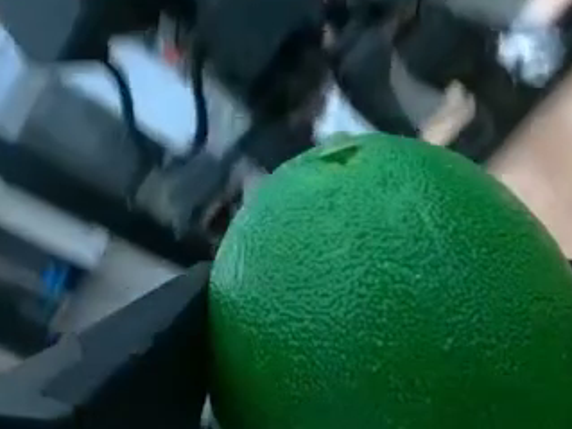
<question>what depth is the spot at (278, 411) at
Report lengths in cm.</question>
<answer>Approx. 8.2 cm</answer>
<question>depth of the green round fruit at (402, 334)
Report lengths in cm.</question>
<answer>Approx. 7.7 cm</answer>
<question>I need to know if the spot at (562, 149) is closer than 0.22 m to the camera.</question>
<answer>No</answer>
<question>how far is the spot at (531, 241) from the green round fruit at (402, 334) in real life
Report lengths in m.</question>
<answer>Approx. 0.025 m</answer>
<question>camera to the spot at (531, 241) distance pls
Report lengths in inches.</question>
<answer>Approx. 3.3 in</answer>
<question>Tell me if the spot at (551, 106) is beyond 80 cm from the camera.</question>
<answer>No</answer>
